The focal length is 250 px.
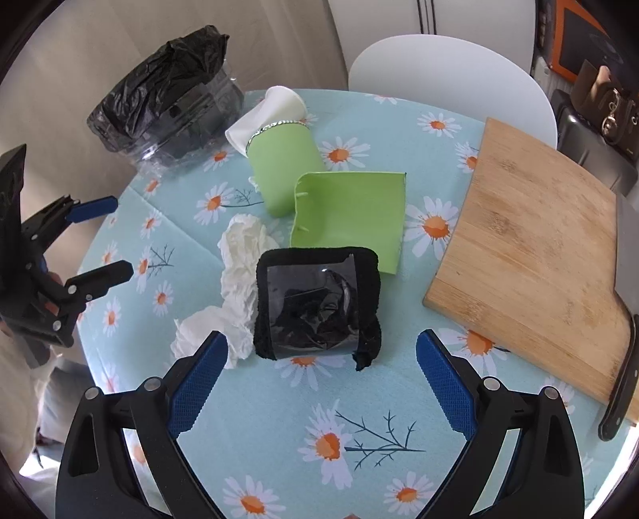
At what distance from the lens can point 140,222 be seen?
12.49 inches

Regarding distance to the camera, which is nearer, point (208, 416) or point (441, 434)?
point (441, 434)

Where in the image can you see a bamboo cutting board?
(531, 256)

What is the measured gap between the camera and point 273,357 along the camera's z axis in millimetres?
136

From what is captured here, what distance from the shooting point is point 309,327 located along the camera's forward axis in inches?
5.04

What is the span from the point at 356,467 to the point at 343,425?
0.119 feet

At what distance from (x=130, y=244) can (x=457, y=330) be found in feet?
1.414

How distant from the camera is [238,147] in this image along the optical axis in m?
0.280

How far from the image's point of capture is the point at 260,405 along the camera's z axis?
0.550 ft

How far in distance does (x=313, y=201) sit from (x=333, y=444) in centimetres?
18.8

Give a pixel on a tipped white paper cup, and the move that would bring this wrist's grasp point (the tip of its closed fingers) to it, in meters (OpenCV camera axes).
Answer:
(276, 112), offset (-0.050, -0.214, 0.113)

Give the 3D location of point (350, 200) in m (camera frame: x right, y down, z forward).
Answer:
(0.025, -0.052, 0.192)

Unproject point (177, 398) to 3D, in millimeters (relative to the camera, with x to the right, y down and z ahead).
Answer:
(-47, 44, 63)

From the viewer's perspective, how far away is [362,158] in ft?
0.789

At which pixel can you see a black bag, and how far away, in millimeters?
[169,101], 200 millimeters

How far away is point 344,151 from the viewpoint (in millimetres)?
251

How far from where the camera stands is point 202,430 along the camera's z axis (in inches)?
6.58

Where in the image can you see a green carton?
(284, 168)

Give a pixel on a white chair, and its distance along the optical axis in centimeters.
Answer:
[451,76], 26.7 centimeters

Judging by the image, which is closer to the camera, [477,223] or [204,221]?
[477,223]

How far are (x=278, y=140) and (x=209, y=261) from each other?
13.9 cm

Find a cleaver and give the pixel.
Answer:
(628,259)

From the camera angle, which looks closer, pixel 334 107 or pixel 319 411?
pixel 319 411
